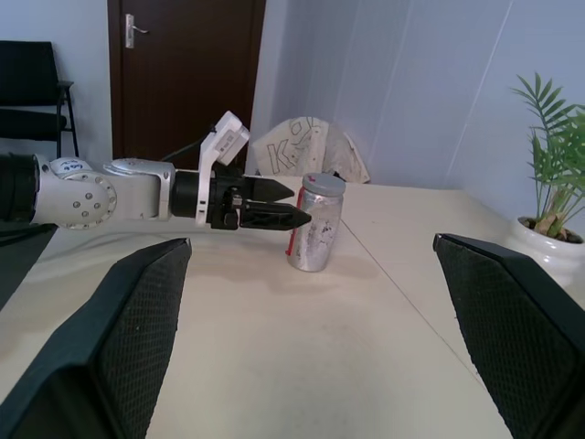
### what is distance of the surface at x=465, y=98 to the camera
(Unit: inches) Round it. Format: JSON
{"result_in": 34}

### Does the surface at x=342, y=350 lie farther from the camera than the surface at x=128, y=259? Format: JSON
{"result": true}

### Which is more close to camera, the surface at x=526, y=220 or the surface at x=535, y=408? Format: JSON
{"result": "surface at x=535, y=408"}

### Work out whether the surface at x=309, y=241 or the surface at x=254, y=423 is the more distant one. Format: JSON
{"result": "surface at x=309, y=241"}

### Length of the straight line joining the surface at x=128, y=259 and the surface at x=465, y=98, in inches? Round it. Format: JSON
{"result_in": 37}

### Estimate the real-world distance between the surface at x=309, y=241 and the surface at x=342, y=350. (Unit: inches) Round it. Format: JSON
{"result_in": 5}

